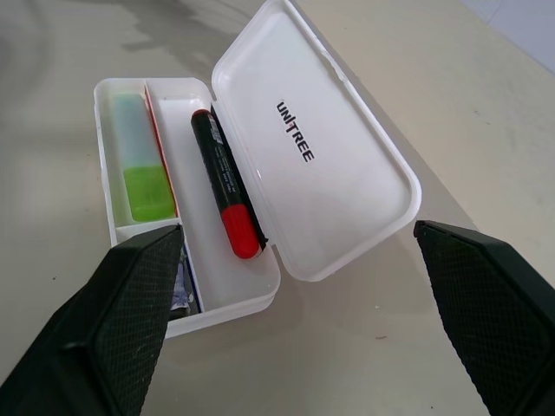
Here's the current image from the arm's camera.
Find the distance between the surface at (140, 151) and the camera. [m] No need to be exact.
0.25

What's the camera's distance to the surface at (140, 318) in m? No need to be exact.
0.07

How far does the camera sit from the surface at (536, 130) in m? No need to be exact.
0.45

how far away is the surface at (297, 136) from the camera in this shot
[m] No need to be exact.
0.23

